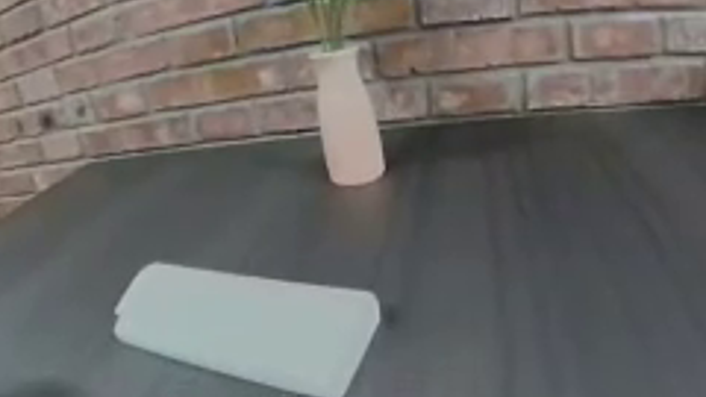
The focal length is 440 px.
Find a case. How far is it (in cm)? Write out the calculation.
Position in the image: (245, 327)
Edges: (236, 378), (254, 277)
Apparent size = √((254 - 236)² + (378 - 277)²) = 103 px
Real size ≈ 5.8 cm
Distance from the camera = focal length · real size / apparent size = 440 · 5.8 / 103 = 24.8 cm
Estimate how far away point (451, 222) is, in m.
0.339
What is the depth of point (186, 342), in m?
0.237
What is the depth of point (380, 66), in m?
0.557
